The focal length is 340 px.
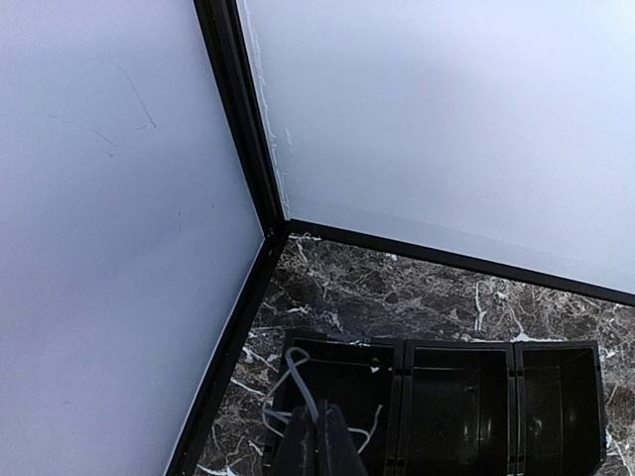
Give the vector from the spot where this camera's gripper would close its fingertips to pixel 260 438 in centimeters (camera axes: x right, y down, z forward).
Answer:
(-5.9, 17.6, 25.2)

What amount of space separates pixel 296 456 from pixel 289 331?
279 millimetres

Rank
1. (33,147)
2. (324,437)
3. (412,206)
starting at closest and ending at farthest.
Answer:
(324,437) → (33,147) → (412,206)

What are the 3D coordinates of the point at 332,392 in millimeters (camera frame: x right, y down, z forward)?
(27, 178, 368)

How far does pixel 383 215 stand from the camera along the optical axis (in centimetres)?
46.9

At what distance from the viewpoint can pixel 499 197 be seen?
367 mm

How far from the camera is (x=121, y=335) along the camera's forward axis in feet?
0.872

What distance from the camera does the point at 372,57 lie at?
0.943 feet

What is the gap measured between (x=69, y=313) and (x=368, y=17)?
34.4 centimetres

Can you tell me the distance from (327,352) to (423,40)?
1.078ft

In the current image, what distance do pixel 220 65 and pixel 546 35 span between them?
1.024 feet

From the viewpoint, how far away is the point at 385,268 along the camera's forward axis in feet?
1.501

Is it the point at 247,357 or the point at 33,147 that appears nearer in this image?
the point at 33,147

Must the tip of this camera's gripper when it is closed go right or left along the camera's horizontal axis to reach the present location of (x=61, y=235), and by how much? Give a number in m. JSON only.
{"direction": "left", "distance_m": 0.172}

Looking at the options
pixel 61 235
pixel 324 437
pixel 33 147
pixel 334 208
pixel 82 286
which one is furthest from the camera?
pixel 334 208

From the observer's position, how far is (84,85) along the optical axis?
0.180 m

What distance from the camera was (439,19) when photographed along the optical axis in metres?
0.233

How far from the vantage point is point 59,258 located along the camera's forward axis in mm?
191

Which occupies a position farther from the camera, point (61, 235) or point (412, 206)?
point (412, 206)

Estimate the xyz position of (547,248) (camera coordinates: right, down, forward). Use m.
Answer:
(0.335, 0.013, 0.399)

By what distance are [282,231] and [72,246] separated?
0.361 meters

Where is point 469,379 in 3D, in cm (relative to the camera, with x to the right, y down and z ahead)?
(19.4, 16.9, 35.7)

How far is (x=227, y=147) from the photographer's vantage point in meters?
0.391

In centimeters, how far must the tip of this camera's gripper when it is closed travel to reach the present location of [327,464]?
3.0

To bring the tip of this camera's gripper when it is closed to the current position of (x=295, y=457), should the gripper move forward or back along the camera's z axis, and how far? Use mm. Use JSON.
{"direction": "back", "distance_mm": 27}

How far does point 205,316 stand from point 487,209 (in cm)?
38.6

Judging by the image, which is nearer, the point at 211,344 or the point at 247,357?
the point at 247,357
